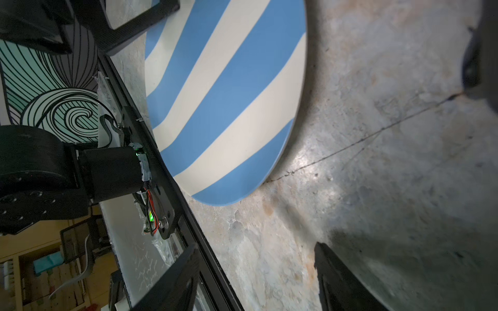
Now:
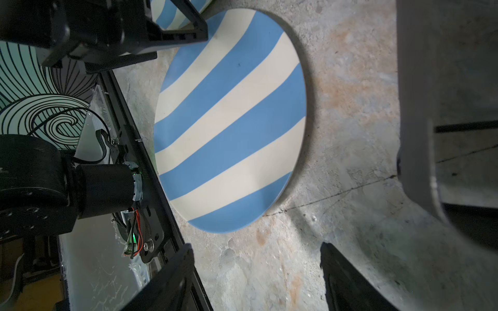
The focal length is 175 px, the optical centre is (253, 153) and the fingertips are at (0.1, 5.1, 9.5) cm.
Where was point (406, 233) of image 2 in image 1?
[476, 182]
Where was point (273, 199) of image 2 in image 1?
[274, 161]
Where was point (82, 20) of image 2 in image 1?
out of view
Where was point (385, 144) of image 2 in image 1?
[440, 45]
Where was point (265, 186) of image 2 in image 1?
[264, 146]
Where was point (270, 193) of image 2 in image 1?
[270, 153]
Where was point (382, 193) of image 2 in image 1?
[435, 127]
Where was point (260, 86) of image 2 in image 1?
[244, 14]
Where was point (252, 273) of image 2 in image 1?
[262, 245]
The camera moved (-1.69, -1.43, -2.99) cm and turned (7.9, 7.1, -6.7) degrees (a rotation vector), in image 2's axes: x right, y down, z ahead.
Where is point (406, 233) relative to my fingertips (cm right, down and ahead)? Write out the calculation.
Match in image 1: (476, 182)
Lens distortion: small
With the camera's turn undone = (476, 182) rotated by (-7.9, -7.1, 6.7) degrees = (428, 224)
Disparity in x = 428 - 406 = 22 px
Pixels from centre = 428 - 253 = 175 px
Depth = (focal length · move right - pixels from centre · move ahead) / disparity = (175 · (-1.69) - 175 · (-2.99)) / 22 = (-295.75 - (-523.25)) / 22 = 227.5 / 22 = 10.3 cm
Right of the camera ≈ 9.0 cm
Down from the camera ≈ 4.4 cm
From the fingertips = (right, down, depth) - fingertips = (9.0, 4.4, 10.3) - (0.1, 5.1, 9.5) = (8.9, -0.7, 0.8) cm
Would closing now pinch that exact spot? no
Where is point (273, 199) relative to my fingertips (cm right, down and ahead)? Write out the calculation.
Match in image 1: (274, 161)
Lens distortion: small
With the camera's turn undone = (274, 161) rotated by (-7.9, -7.1, 6.7) degrees = (250, 186)
Disparity in x = 250 - 273 = -23 px
Pixels from centre = 250 - 253 = -3 px
Depth = (focal length · move right - pixels from centre · move ahead) / disparity = (175 · (-1.69) - (-3) · (-2.99)) / (-23) = (-295.75 - 8.97) / (-23) = -304.72 / (-23) = 13.2 cm
Right of the camera ≈ 1.5 cm
Down from the camera ≈ 3.3 cm
From the fingertips = (right, down, depth) - fingertips = (1.5, 3.3, 13.2) - (0.1, 5.1, 9.5) = (1.4, -1.8, 3.7) cm
Would closing now pinch that exact spot? no
